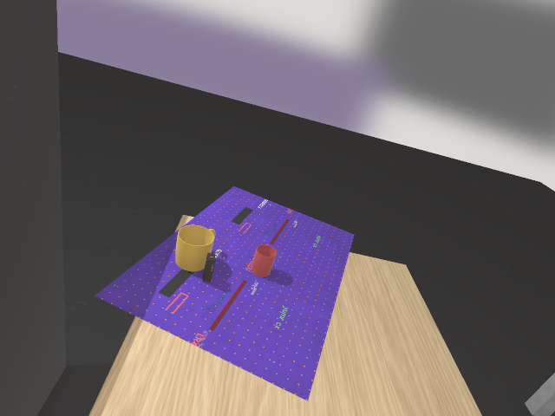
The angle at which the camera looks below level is 28 degrees.
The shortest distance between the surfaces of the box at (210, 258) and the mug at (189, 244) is 0.9 centimetres.
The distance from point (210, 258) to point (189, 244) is 4.9 centimetres.
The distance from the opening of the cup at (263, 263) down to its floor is 5.4 centimetres.
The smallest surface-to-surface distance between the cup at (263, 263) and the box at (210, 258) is 9.1 centimetres.
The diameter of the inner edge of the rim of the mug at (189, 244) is 7.1 centimetres.
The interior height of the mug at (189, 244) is 6.3 centimetres.
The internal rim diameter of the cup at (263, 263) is 4.2 centimetres.
